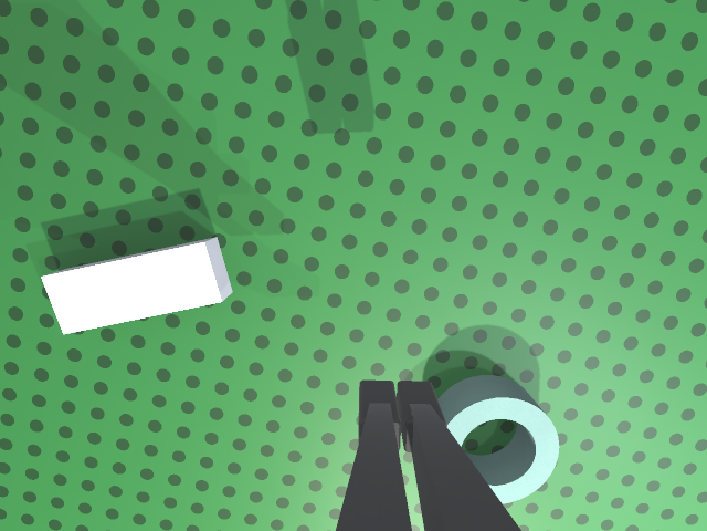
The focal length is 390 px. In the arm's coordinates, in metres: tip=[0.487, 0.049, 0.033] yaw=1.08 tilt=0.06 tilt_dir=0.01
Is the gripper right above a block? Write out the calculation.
Block: pixel (138, 285)
Where the gripper would land: (380, 323)
Offset right in the image ≈ -0.096 m
Offset up in the image ≈ 0.021 m
Image right, in the arm's axes = (cos(yaw), sin(yaw)) = (cos(1.08), sin(1.08)) = (0.471, 0.882)
Image up, in the arm's axes = (-sin(yaw), cos(yaw)) = (-0.882, 0.471)
Move = offset right · image right + offset up · image up = -0.096 · (0.471, 0.882) + 0.021 · (-0.882, 0.471) = (-0.064, -0.075) m
Target = tip + move = (0.487, 0.049) + (-0.064, -0.075) = (0.423, -0.026) m
Length of the move = √((-0.064)² + (-0.075)²) = 0.099 m
Lined up (within 0.02 m)? 0.099 ≥ 0.02, so no
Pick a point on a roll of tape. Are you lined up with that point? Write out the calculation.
Roll of tape: pixel (523, 450)
Where the gripper would land: (380, 323)
Offset right in the image ≈ 0.063 m
Offset up in the image ≈ -0.057 m
Image right, in the arm's axes = (cos(yaw), sin(yaw)) = (cos(1.08), sin(1.08)) = (0.471, 0.882)
Image up, in the arm's axes = (-sin(yaw), cos(yaw)) = (-0.882, 0.471)
Move = offset right · image right + offset up · image up = 0.063 · (0.471, 0.882) + (-0.057) · (-0.882, 0.471) = (0.080, 0.029) m
Target = tip + move = (0.487, 0.049) + (0.080, 0.029) = (0.567, 0.078) m
Length of the move = √(0.080² + 0.029²) = 0.085 m
Lined up (within 0.02 m)? 0.085 ≥ 0.02, so no
